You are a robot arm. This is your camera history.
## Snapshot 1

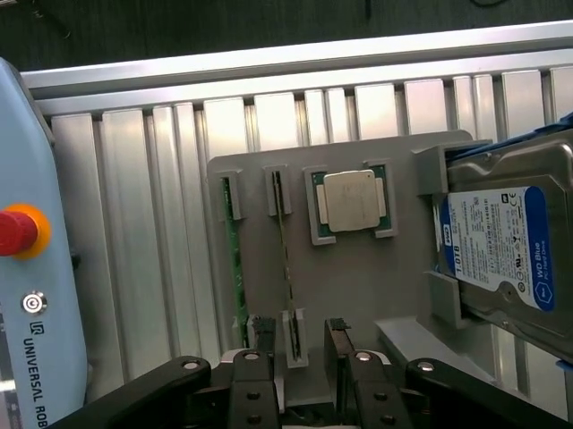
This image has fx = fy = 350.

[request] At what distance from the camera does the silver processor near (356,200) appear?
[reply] about 25.8 cm
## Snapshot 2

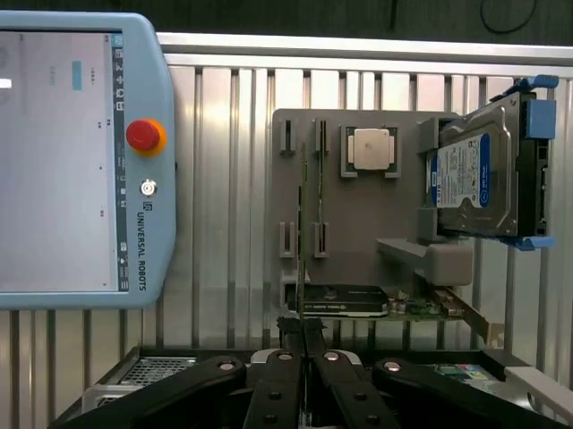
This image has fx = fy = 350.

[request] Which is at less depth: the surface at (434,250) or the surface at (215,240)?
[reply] the surface at (434,250)
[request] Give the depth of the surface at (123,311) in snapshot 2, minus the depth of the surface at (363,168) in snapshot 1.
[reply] 12.0 cm
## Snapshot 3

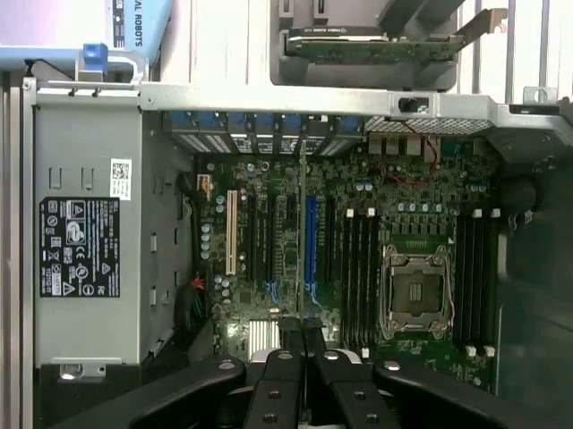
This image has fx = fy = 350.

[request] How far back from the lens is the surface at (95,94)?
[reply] about 21.7 cm
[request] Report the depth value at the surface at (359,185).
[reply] about 36.8 cm
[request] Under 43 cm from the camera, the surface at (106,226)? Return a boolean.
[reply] true
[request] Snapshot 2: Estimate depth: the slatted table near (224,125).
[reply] about 38.9 cm
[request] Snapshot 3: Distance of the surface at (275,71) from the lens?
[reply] about 38.4 cm
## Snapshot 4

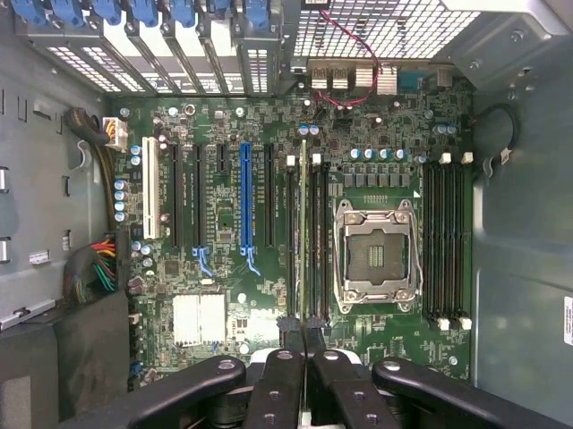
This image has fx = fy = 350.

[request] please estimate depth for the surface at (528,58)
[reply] about 21.8 cm
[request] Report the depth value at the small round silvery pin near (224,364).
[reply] about 9.9 cm
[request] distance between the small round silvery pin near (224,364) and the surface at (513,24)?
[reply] about 23.6 cm
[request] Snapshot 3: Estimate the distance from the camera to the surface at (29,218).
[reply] about 21.9 cm
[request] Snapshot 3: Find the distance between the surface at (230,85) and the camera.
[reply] about 21.8 cm
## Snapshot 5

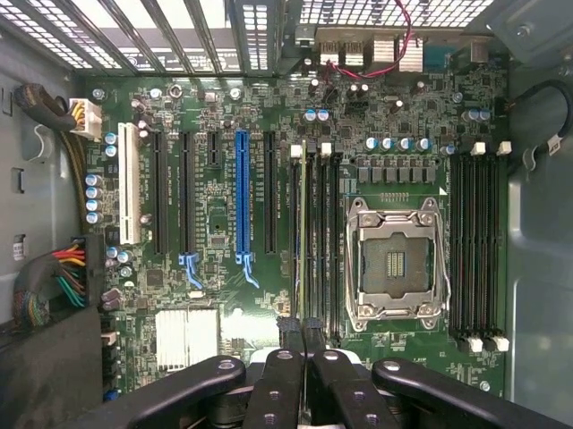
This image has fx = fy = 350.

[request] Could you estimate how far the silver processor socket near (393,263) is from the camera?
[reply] about 26.9 cm
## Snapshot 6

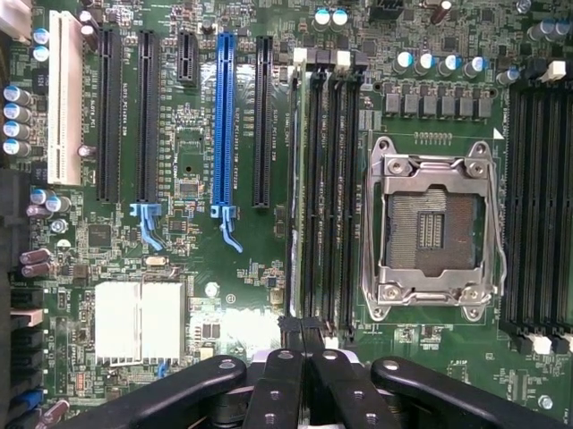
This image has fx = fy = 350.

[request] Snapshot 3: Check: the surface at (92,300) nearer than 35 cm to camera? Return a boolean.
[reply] true
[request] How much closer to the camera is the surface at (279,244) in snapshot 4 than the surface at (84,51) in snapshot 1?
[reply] 78.8 cm
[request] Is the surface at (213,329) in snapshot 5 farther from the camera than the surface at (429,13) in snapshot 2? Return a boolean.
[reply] false
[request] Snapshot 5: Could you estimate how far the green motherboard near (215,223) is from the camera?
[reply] about 26.5 cm
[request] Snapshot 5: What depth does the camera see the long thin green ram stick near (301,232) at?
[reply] about 26.1 cm
